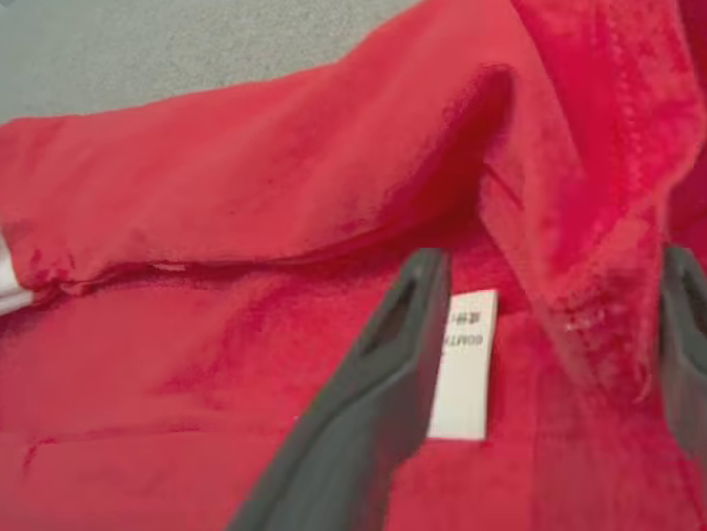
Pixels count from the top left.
Operator: How far into the scene is the point at (x=98, y=452), counting from the camera? No need to be exact.
Robot: 20 centimeters
Operator: Judging by depth only, is the point at (x=282, y=53) nearer to the viewer than the point at (x=657, y=459)?
Robot: no
Operator: Which is further off, the point at (x=344, y=519) or the point at (x=213, y=62)?
Robot: the point at (x=213, y=62)
Operator: I need to know if the point at (x=586, y=58) is closer than 21 centimeters to the camera.
Robot: yes
Operator: Is the point at (x=392, y=370) out past 20 centimeters from the camera?
Robot: no
